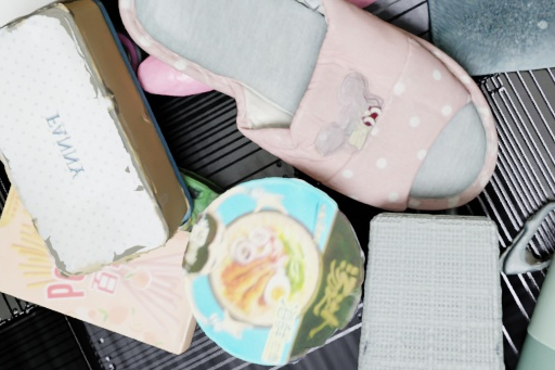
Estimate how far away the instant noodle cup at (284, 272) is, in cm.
64.8
